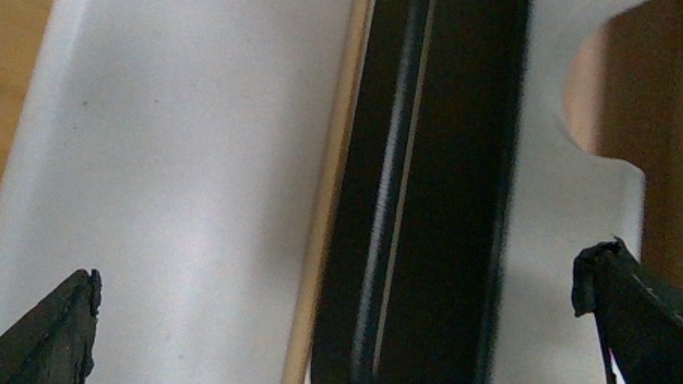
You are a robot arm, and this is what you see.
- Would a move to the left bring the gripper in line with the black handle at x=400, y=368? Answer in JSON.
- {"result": false}
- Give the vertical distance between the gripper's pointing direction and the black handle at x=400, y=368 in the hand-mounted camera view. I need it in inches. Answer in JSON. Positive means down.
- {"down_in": 1.4}
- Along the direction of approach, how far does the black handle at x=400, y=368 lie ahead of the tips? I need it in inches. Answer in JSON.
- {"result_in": 0.4}
